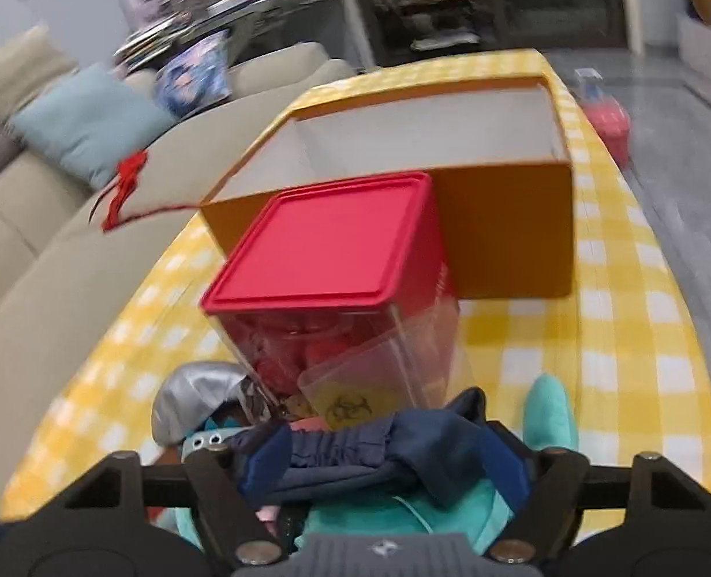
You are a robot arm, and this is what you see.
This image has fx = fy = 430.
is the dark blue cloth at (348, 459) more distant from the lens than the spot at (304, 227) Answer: No
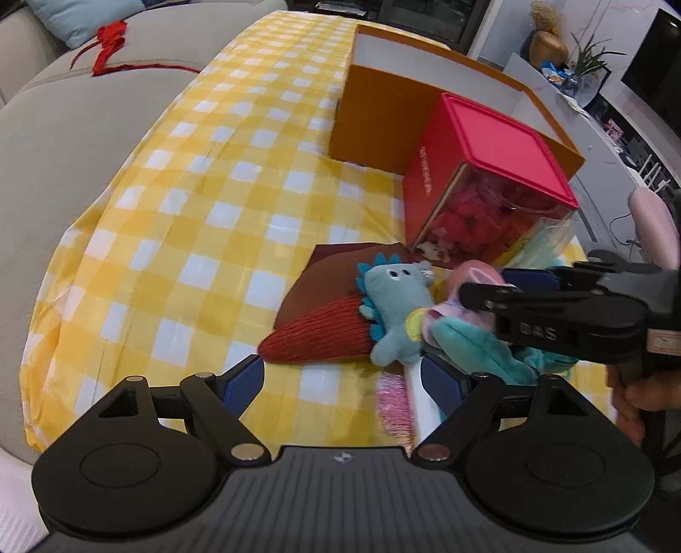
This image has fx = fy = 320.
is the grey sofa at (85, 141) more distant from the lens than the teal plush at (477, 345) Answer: Yes
